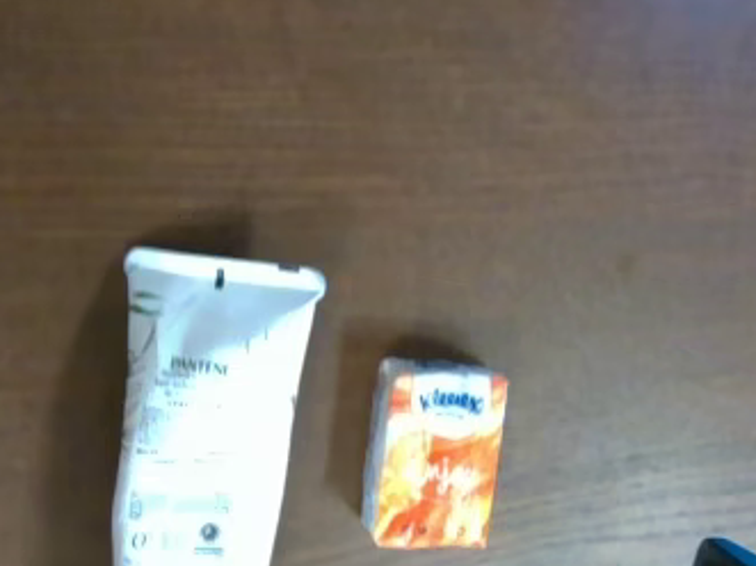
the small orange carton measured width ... 5.4 cm
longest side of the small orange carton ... 7.7 cm
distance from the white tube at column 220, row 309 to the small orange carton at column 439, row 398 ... 9.6 cm
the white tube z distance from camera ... 26.9 cm
